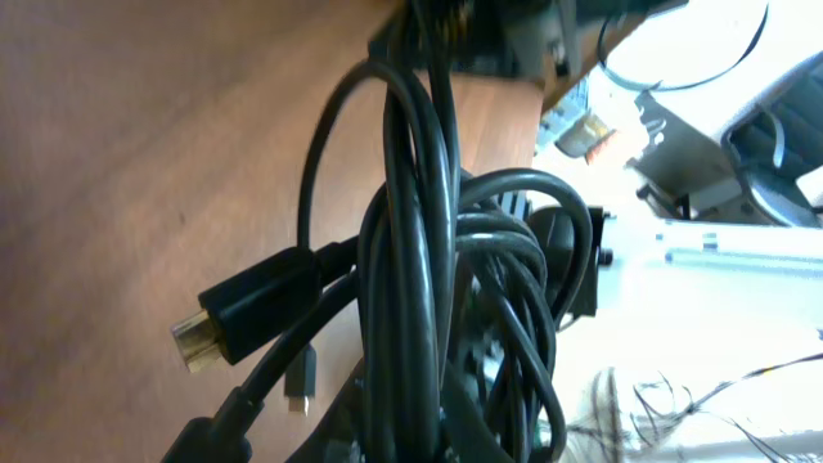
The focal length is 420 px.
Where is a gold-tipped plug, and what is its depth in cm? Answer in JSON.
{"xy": [193, 332], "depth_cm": 10.5}
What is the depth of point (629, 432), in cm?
142.2
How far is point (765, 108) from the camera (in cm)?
199.6
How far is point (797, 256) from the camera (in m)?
0.251
